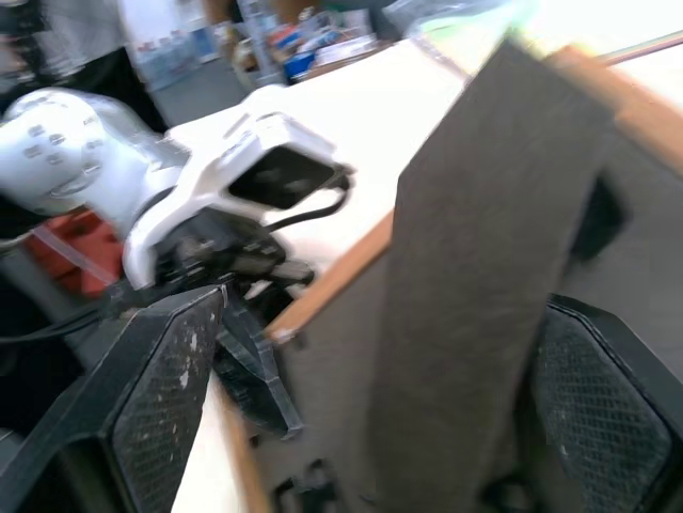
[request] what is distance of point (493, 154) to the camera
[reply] 87 mm
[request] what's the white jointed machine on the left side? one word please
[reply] robot
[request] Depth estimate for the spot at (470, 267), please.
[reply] 92 mm
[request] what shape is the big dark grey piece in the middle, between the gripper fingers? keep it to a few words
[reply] a long, flat rectangle
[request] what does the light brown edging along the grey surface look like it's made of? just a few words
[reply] looks like wood
